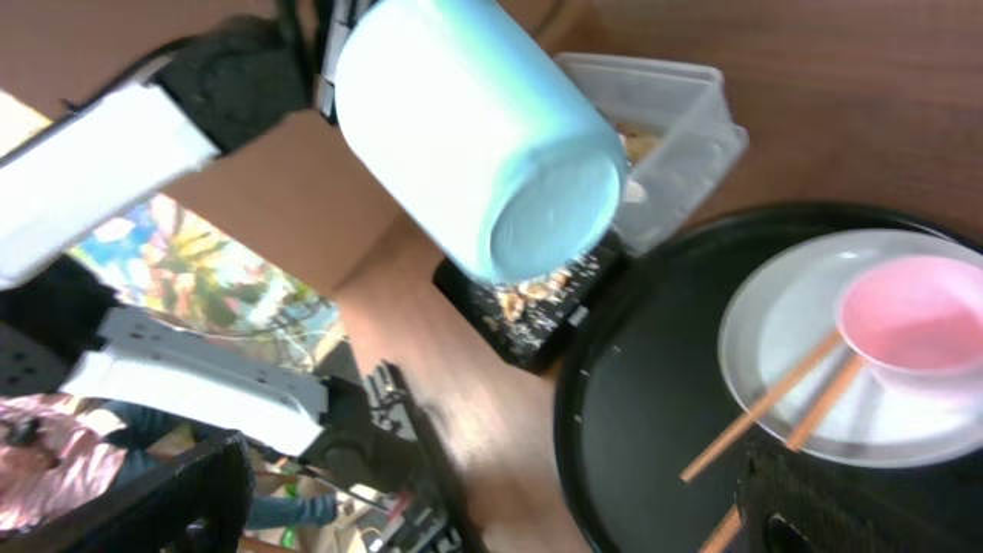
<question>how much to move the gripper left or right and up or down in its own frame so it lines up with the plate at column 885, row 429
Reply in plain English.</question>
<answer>In the gripper's frame, pointing the fingers straight at the plate at column 885, row 429 calls for a shift of 268 mm right and 162 mm down.</answer>
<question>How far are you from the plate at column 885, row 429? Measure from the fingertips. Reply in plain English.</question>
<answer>The gap from the gripper tips to the plate at column 885, row 429 is around 366 mm.</answer>
